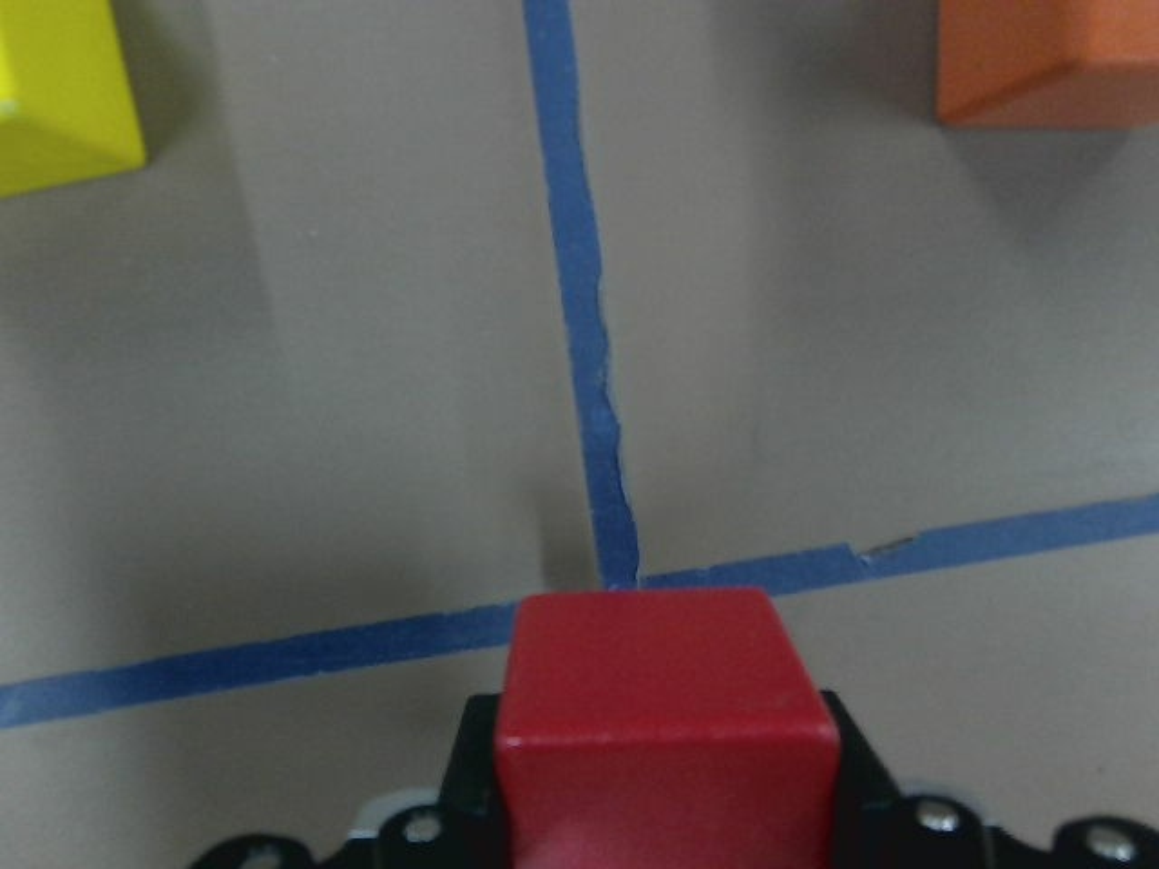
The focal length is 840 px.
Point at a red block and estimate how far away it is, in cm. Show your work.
Position in the image: (665, 737)
Edges: (498, 729), (835, 729)
Apparent span = 835 - 498 = 337 px
Real span ≈ 5.0 cm
Depth = focal length × real span / apparent span = 840 × 5.0 / 337 = 12.5 cm
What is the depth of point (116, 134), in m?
0.158
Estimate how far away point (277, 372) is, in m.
0.182
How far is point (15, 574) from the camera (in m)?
0.183
